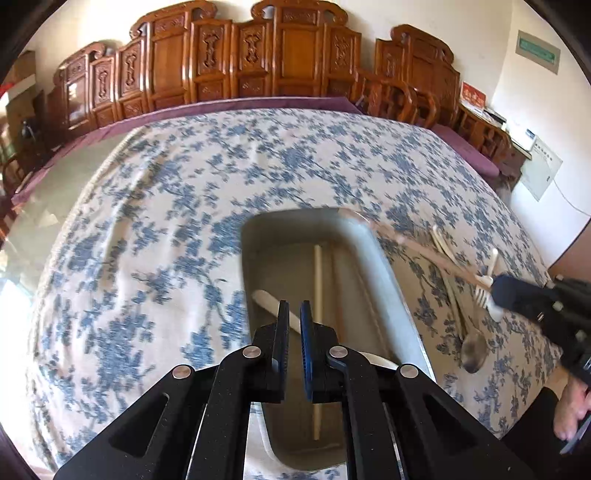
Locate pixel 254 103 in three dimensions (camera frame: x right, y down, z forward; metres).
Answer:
(-0.190, -0.691, 0.893)

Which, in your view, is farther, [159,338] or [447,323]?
[447,323]

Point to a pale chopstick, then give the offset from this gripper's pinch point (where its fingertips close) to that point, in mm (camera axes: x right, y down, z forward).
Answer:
[317, 295], offset (21, 8, 84)

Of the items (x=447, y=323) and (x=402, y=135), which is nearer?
(x=447, y=323)

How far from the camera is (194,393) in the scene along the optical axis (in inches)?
2.39

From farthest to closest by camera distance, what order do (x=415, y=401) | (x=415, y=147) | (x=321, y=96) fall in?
(x=321, y=96) → (x=415, y=147) → (x=415, y=401)

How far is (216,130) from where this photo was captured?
43.8 cm

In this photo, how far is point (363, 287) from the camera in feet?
0.75

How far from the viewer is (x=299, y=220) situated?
0.729 ft

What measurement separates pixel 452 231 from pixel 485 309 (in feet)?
0.46

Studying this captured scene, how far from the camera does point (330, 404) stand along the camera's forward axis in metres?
0.15

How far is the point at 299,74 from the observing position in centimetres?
94.0

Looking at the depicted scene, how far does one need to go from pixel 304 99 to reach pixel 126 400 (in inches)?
49.17

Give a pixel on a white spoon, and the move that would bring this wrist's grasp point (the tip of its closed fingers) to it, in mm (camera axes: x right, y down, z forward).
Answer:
(270, 299), offset (-22, 9, 71)

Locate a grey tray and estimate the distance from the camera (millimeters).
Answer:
[384, 266], 184 millimeters

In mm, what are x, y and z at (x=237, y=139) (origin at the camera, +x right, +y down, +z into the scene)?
(-117, -225, 408)

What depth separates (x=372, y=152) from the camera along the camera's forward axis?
42.5 centimetres

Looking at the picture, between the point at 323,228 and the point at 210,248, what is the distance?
12.5 cm

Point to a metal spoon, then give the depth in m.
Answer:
[473,351], 0.184 m

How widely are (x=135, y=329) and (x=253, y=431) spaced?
5.73 inches

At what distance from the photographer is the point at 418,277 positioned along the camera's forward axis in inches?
9.53
